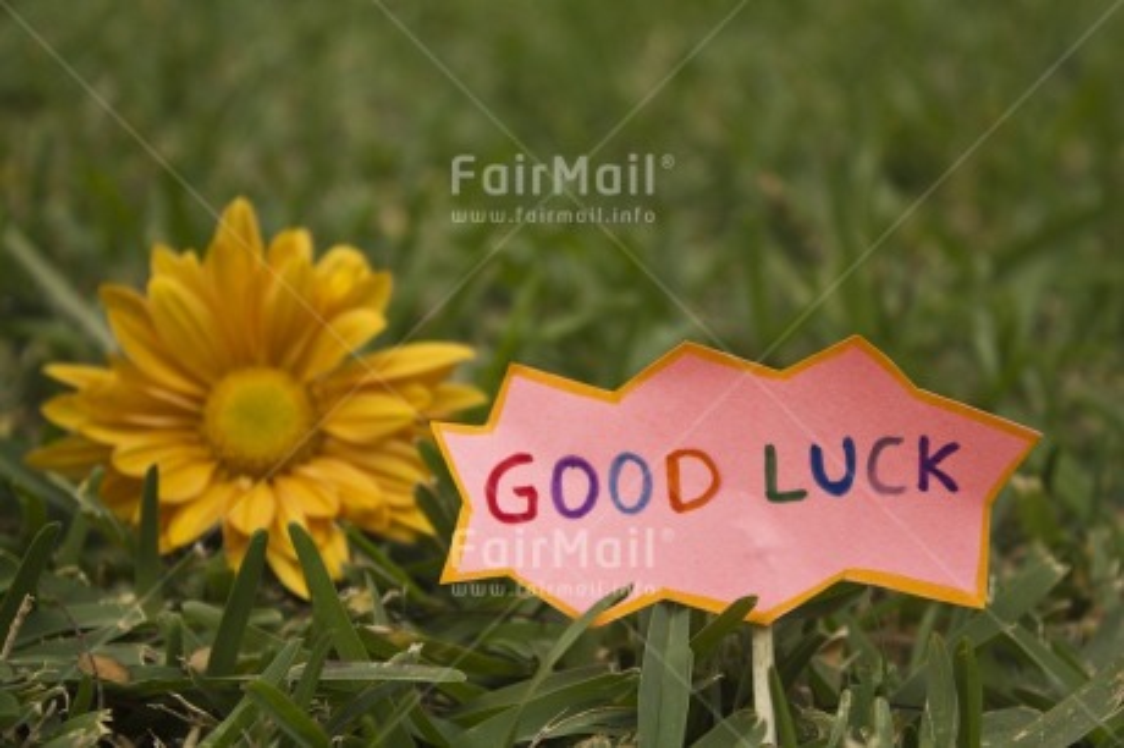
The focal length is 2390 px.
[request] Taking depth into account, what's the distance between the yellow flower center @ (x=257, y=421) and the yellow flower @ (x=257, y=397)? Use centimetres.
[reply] 0.5
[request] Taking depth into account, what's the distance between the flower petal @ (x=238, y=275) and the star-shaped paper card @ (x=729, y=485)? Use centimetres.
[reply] 10.1
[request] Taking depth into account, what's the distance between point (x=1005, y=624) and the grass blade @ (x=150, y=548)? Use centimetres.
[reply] 14.7
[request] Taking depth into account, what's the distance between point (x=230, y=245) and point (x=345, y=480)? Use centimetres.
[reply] 4.7
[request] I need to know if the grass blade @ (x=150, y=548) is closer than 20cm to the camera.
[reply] No.
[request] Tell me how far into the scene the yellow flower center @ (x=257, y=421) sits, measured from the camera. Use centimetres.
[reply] 42.7
